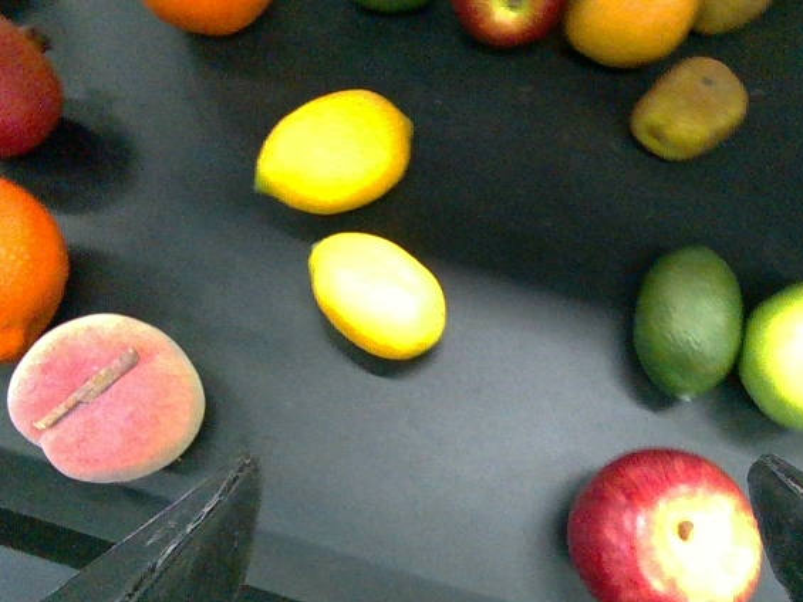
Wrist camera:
the yellow oval lemon at (x=336, y=148)_width = 2.9 inches
the yellow oval lemon at (x=336, y=148)–the shelf at (x=525, y=382) distance = 6.6 inches
